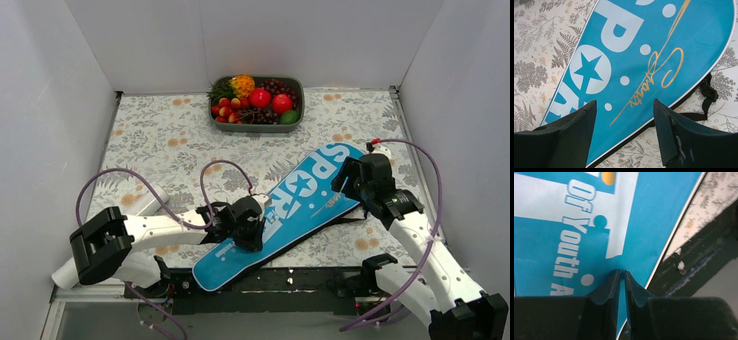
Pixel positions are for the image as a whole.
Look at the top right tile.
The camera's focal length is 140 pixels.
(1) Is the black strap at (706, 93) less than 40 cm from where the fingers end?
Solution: Yes
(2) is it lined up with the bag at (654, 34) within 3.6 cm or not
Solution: No
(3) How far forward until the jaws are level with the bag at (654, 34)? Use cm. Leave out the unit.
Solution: 13.6
